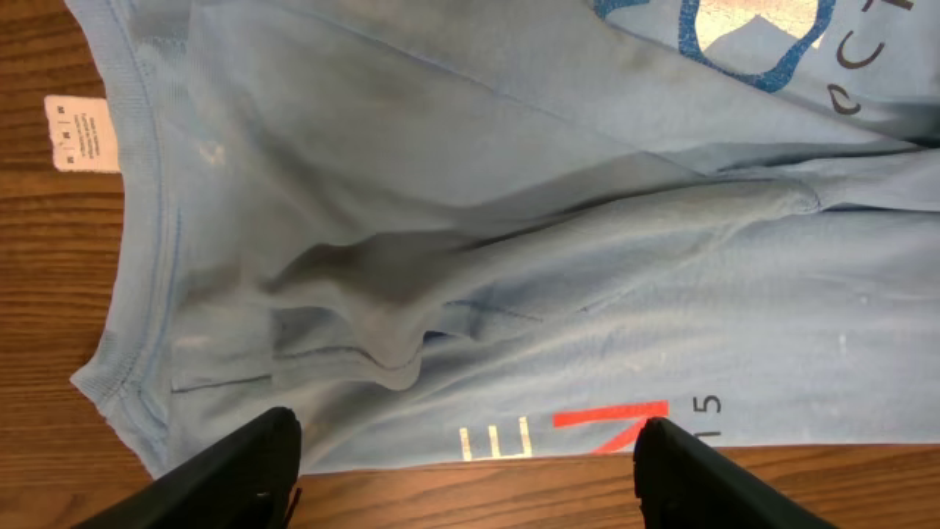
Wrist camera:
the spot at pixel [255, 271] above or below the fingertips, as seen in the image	Above
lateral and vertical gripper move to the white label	Left 0.142 meters / up 0.038 meters
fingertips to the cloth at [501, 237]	0.105 meters
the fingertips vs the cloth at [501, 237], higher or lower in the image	Lower
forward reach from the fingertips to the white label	0.105 meters
